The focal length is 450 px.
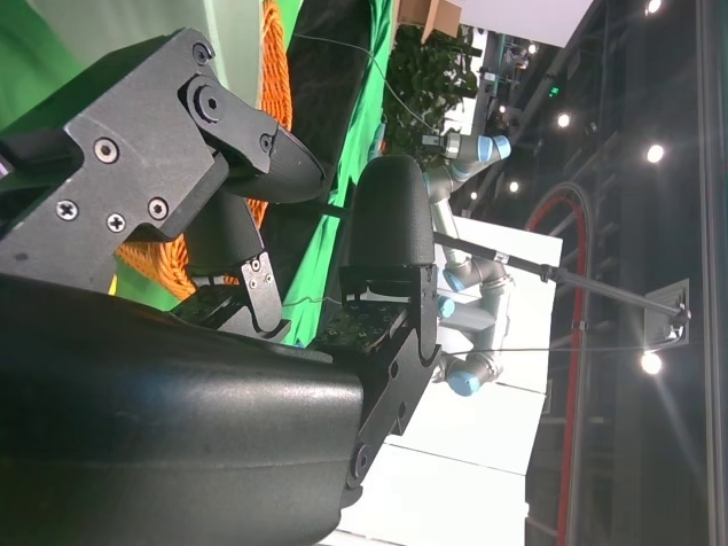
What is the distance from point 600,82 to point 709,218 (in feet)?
8.004

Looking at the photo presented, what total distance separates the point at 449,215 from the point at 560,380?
2.879 m

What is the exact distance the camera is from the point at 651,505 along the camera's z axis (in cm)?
280.5

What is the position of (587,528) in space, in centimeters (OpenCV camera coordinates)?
(165.6, 189.2, 324.5)

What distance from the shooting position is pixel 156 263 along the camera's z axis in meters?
0.316

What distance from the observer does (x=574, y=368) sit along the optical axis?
12.007ft

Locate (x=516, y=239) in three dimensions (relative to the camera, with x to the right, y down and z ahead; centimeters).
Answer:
(71.5, -15.9, 207.7)

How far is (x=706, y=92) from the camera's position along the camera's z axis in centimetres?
284.5

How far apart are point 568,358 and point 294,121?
12.196ft

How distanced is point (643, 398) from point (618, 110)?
102.87 inches

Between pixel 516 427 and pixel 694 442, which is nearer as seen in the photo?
pixel 516 427

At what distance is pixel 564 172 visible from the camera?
4929mm

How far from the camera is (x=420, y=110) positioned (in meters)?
4.433

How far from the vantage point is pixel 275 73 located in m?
0.511

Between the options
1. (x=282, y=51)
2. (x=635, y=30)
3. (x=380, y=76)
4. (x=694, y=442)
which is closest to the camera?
(x=282, y=51)

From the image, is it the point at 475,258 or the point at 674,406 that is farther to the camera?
the point at 674,406

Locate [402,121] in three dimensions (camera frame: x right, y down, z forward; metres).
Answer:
(0.381, -1.482, 4.330)

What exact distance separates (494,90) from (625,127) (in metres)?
1.877

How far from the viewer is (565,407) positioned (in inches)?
149.54

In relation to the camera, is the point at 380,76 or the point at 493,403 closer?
the point at 380,76

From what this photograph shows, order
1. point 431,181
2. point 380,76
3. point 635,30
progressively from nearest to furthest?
point 380,76 < point 431,181 < point 635,30

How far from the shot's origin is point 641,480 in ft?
9.617

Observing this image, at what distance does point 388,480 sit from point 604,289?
1.240 m
